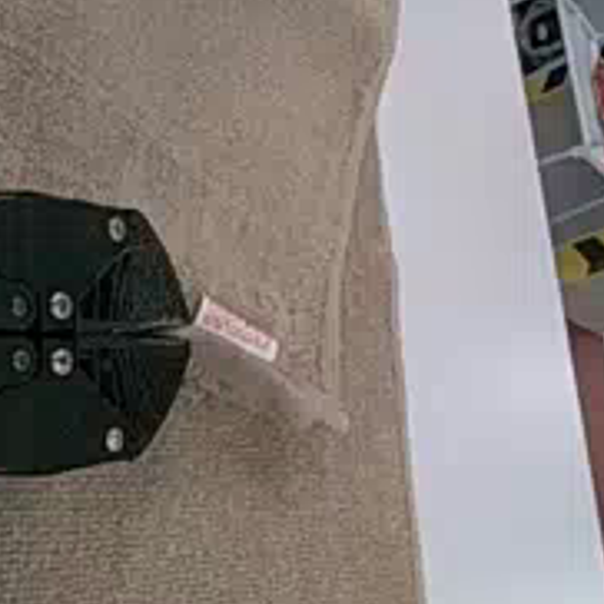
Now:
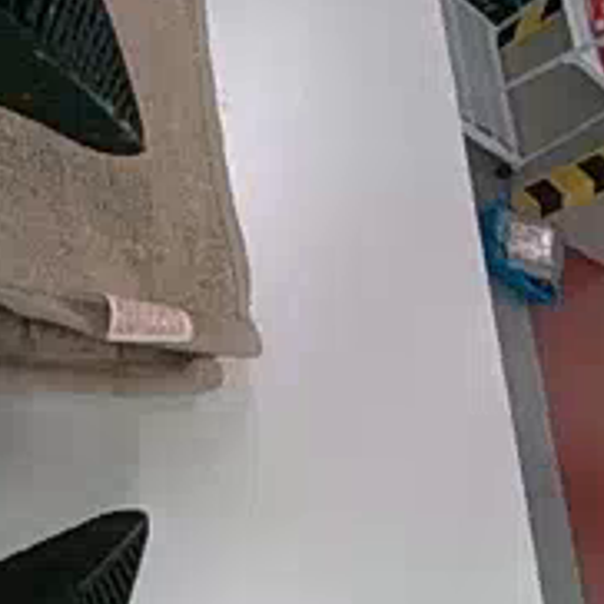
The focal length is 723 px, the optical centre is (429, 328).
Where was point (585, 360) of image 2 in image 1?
hidden
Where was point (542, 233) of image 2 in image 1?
hidden
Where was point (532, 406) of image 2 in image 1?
hidden
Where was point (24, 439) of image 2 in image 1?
out of view
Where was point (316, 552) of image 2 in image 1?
out of view
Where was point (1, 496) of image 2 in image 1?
out of view
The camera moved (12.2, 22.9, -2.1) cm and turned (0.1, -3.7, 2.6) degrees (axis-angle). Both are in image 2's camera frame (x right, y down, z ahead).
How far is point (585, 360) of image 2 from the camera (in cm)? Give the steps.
In image 1: hidden, so can't triangulate
Depth by eye: about 266.1 cm
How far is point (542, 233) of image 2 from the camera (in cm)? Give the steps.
In image 1: hidden, so can't triangulate
Depth by eye: about 218.9 cm
